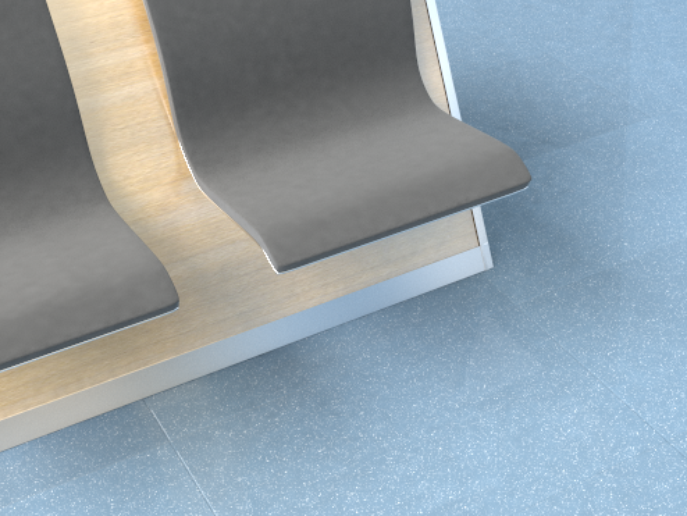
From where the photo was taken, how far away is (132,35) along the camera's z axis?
7.39 ft

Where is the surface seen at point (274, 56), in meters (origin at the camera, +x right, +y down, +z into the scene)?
(-0.12, -0.37, 2.30)

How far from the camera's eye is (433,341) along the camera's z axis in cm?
242

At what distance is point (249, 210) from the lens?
210 cm

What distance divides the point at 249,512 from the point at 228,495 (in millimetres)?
58

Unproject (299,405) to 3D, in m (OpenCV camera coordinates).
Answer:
(-0.08, 0.27, 2.29)

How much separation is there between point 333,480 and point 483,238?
70 centimetres

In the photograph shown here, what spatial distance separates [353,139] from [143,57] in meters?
0.40

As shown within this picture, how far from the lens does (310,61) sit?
233 centimetres

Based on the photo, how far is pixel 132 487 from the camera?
2159 mm

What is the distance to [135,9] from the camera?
225 centimetres

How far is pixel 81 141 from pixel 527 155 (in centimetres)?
120

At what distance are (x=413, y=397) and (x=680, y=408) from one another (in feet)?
1.61

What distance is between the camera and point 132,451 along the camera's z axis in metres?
2.24

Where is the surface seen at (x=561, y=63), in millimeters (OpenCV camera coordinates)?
(607, -545, 3414)

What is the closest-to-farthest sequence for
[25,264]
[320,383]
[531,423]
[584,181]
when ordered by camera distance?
[25,264], [531,423], [320,383], [584,181]

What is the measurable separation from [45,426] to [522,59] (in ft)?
5.84

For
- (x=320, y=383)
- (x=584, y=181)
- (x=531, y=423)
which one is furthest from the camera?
(x=584, y=181)

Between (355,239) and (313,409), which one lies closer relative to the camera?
(355,239)

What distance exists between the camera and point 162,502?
2.12 metres

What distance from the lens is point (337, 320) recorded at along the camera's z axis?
2.48 m

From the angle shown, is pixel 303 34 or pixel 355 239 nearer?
pixel 355 239

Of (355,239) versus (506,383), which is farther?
(506,383)
